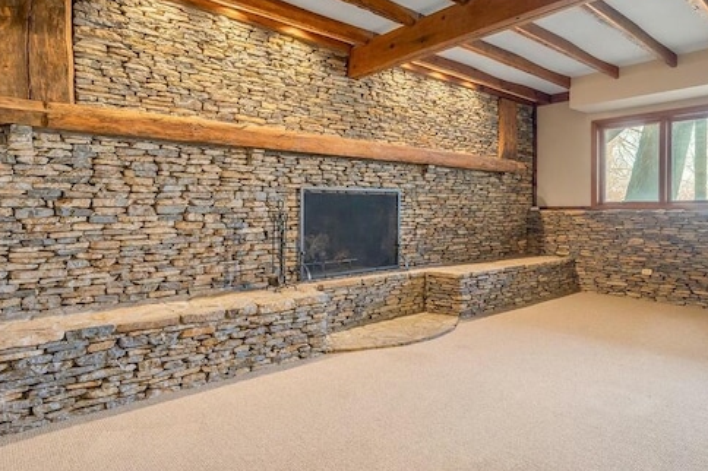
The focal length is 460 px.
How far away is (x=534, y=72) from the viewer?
5.55 meters

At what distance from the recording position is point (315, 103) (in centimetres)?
468

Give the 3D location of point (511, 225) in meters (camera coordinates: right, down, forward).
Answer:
(2.38, -0.14, 6.76)

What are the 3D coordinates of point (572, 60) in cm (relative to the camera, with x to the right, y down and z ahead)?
(269, -215, 540)

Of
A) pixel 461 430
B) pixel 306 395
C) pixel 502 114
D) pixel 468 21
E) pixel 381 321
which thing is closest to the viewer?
pixel 461 430

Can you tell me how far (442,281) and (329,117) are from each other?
217 centimetres

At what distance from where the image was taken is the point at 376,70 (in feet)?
15.2

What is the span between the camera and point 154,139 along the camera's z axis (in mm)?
3755

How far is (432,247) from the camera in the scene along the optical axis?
577 centimetres

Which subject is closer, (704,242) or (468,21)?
(468,21)

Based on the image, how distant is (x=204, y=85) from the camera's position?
4002 mm

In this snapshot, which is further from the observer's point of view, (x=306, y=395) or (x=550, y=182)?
(x=550, y=182)

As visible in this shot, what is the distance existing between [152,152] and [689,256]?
239 inches

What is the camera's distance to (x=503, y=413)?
271 cm

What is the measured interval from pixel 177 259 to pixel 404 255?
2573mm

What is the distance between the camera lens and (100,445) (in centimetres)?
255

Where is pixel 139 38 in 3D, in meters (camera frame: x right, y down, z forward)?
(-1.64, -1.52, 3.71)

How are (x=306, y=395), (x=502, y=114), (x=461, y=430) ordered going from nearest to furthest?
(x=461, y=430), (x=306, y=395), (x=502, y=114)

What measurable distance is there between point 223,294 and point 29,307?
1.27m

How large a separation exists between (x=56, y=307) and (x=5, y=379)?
798 millimetres

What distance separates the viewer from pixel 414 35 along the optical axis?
4142 mm

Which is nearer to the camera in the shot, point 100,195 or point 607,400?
point 607,400

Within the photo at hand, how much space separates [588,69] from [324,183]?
3.88m
